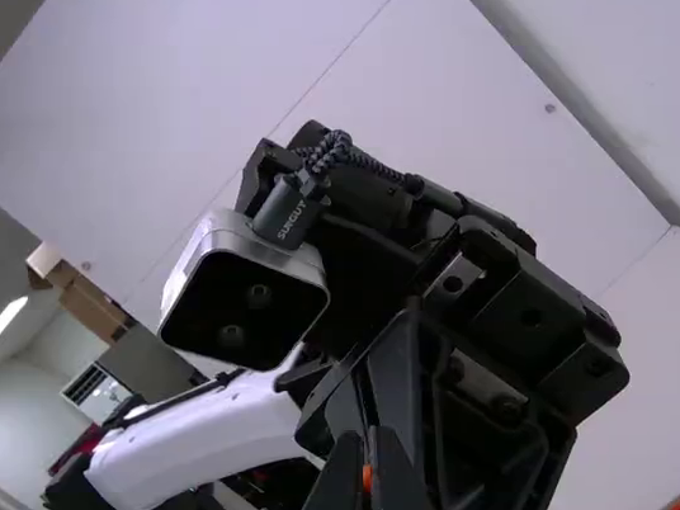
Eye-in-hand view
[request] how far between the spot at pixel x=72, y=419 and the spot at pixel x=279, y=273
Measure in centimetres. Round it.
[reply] 620 centimetres.
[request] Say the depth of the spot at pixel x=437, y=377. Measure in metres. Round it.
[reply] 0.13 metres.
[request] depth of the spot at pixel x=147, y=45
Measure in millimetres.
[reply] 793 millimetres.
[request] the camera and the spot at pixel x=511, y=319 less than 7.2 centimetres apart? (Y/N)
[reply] N.
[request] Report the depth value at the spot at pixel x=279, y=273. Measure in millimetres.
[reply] 148 millimetres.
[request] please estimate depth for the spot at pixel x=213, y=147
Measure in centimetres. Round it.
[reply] 82 centimetres.
